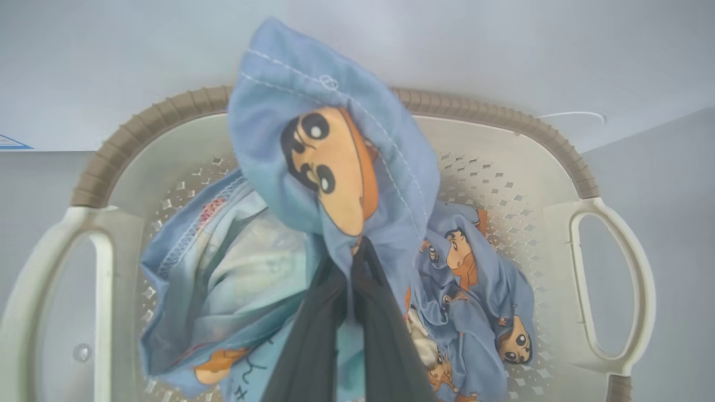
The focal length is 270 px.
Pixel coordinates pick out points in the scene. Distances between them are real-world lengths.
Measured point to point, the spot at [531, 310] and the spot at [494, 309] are 31 mm apart.
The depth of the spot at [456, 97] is 158 mm.
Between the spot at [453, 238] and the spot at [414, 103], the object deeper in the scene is the spot at [453, 238].
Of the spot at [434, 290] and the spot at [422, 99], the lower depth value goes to the spot at [422, 99].
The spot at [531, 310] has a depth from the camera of 205 mm.
